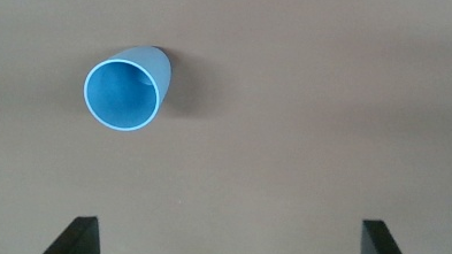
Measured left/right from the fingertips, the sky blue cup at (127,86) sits 15 cm left.
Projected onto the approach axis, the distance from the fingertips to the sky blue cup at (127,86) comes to 37 cm.
